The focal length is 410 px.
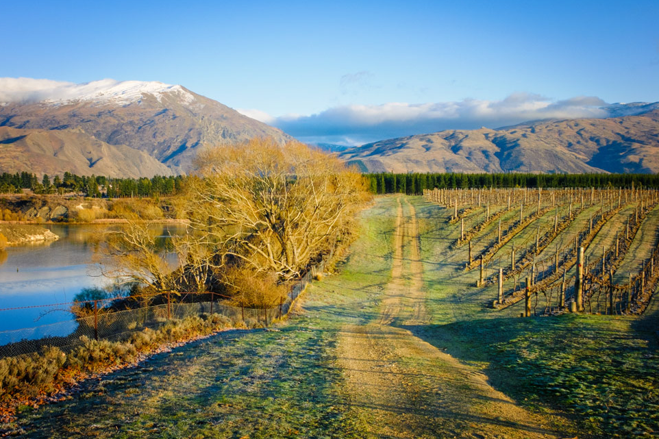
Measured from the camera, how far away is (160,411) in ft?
26.5

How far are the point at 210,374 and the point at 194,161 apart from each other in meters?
25.9

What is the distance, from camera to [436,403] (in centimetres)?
905

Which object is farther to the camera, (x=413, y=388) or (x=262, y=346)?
(x=262, y=346)

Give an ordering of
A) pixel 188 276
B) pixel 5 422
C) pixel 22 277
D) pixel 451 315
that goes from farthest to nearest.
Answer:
pixel 22 277, pixel 188 276, pixel 451 315, pixel 5 422

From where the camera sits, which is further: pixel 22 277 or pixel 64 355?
pixel 22 277

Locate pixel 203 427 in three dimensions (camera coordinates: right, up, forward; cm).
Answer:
(-234, -386, 752)

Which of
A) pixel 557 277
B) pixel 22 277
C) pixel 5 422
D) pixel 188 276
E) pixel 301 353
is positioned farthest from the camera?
pixel 22 277

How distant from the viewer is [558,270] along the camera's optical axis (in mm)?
29429

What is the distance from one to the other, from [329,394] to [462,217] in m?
38.4

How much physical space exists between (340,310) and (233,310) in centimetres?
657

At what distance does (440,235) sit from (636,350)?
107ft

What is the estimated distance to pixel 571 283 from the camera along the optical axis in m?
27.1

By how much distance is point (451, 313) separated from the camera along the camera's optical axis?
23.5 m

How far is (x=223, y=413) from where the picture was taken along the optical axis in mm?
8138

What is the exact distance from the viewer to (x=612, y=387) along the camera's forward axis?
9.34m

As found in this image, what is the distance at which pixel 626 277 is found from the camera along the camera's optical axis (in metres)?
27.4

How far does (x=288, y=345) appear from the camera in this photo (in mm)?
14208

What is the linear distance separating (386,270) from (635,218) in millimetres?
27213

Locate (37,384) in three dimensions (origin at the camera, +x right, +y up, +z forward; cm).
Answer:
(-659, -373, 912)

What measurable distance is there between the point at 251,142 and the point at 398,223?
24.4 metres

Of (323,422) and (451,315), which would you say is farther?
(451,315)

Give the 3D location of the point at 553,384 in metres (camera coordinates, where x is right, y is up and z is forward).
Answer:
(5.49, -4.04, 9.92)
